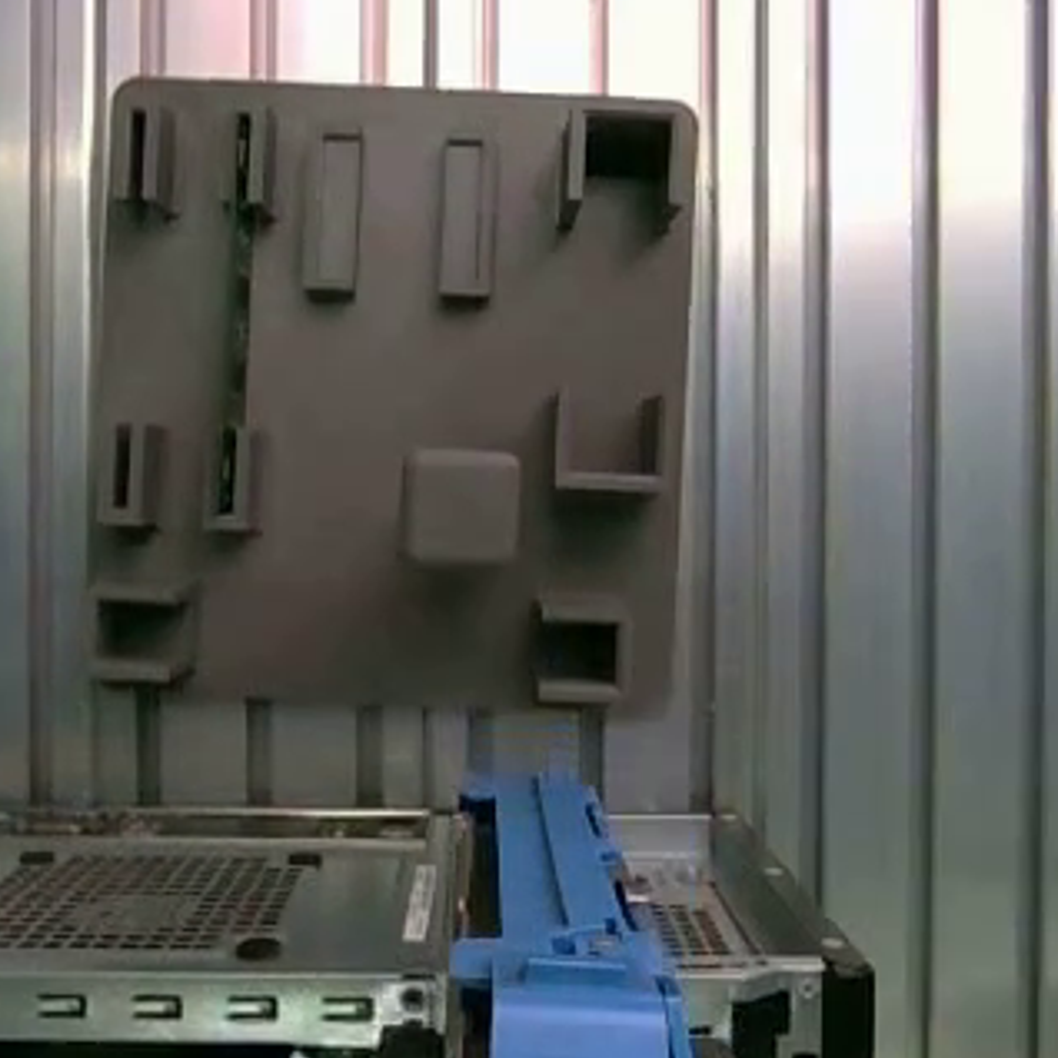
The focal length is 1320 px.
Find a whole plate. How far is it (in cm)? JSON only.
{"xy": [410, 387], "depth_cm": 46.2}
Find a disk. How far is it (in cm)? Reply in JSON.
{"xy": [580, 1003], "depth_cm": 13.0}
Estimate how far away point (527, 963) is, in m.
0.14
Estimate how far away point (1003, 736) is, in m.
0.47
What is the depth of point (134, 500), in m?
0.44
